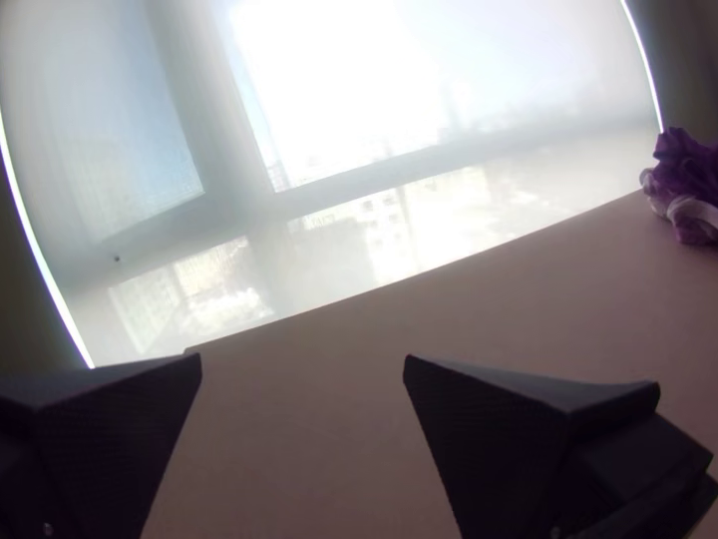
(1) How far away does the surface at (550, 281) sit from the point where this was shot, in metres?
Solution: Estimated at 0.430 m.
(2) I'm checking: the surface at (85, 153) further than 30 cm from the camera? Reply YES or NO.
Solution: YES
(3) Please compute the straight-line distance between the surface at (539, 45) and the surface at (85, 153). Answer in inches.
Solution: About 44.6 in apart.
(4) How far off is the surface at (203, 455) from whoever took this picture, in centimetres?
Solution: The depth is 28.8 cm.
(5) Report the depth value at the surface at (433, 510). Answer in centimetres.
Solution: About 19.2 cm.
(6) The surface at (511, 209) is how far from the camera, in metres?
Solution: 0.750 m or so.
